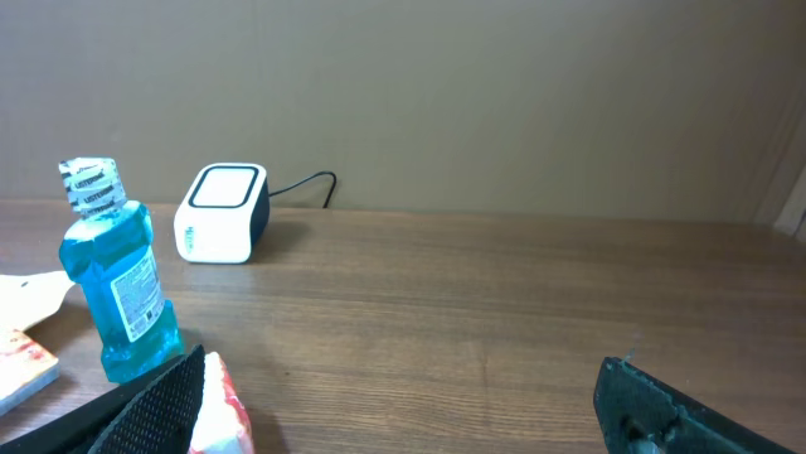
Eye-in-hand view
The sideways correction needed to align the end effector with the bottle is 20 centimetres to the left.
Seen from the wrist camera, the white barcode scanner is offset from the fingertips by 21 centimetres to the left.
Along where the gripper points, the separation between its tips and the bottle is 17 centimetres.
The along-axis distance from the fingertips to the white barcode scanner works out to 36 centimetres.
